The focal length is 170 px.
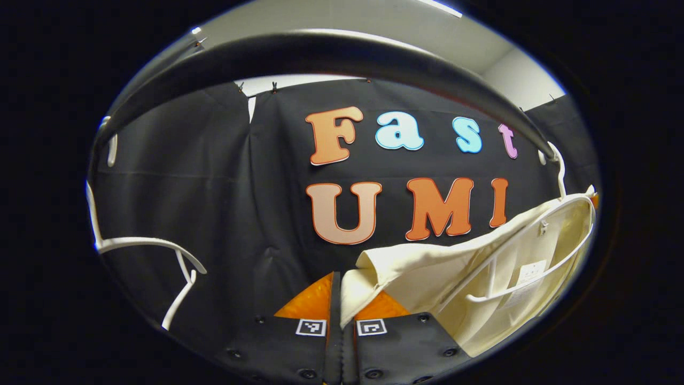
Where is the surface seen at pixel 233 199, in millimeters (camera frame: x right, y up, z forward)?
(-418, -25, 570)

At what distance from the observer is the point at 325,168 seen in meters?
0.721

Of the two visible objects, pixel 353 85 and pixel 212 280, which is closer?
pixel 212 280

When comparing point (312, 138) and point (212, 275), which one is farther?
point (312, 138)

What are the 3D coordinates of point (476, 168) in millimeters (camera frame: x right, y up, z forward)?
(678, 144, 650)

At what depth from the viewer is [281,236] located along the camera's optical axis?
0.729 meters

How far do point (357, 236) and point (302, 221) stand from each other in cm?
26.0

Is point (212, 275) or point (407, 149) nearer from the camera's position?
point (212, 275)

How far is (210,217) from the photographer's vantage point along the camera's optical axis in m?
0.447

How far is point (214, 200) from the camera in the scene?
1.569ft

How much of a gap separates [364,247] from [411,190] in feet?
1.110

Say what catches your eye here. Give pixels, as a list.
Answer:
- empty white hanger (144, 241)
- black rail (320, 51)
- cream garment (427, 272)

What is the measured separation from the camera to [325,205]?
71.3cm

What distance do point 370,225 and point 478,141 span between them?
2.528 feet

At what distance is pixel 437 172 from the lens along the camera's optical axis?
0.669 meters

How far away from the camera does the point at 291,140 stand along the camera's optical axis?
0.749 m

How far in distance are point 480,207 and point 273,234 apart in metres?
1.001

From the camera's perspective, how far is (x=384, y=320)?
0.227 feet
